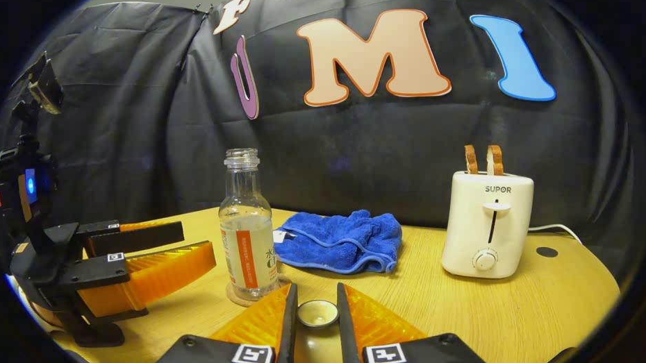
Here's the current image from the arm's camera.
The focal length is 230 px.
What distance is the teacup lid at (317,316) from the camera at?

Approx. 11.1 cm

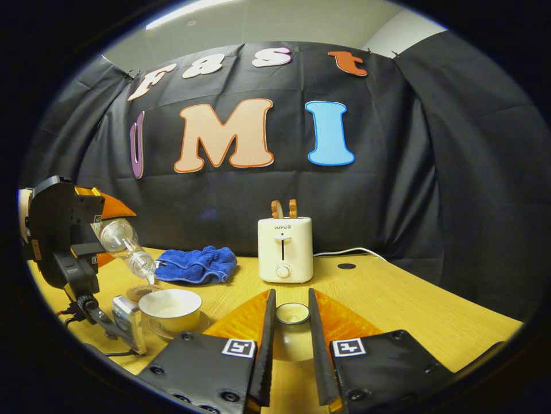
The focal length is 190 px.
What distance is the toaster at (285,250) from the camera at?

Approx. 41.1 cm

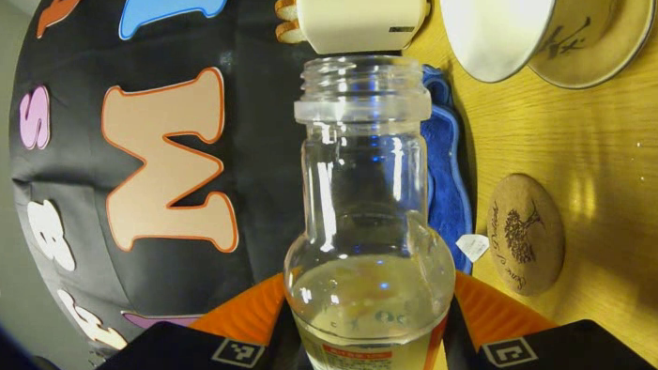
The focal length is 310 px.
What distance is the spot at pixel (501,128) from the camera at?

Approx. 18.5 cm

